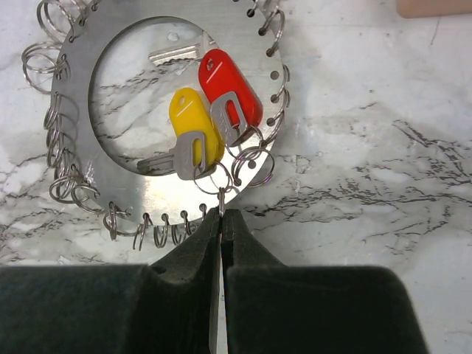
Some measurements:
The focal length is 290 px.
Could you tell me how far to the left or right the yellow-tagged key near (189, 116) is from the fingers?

From here, 1.8 cm left.

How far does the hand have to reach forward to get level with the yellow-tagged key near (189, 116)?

4.3 cm or so.

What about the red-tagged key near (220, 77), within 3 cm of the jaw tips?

no

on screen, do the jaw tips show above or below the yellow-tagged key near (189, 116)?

The jaw tips appear below the yellow-tagged key near (189, 116) in the picture.

